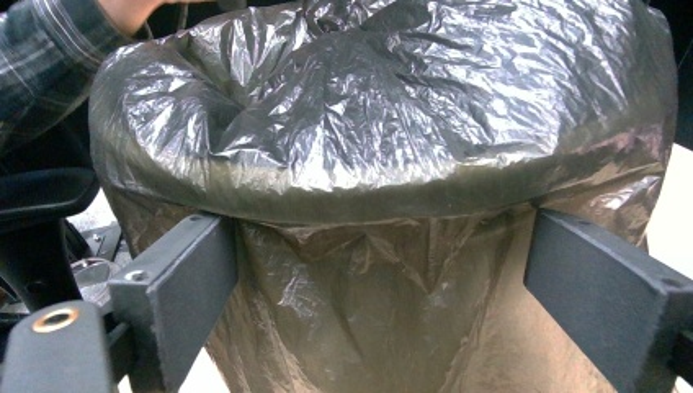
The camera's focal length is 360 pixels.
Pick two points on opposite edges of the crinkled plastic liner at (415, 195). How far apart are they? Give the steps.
Real size ≈ 17.6 cm
Endpoints: (109, 197), (656, 194)
Size in the image = √((656 − 109)² + (197 − 194)²) = 547 px
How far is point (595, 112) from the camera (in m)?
0.089
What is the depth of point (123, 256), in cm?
129.7
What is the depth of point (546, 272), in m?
0.093
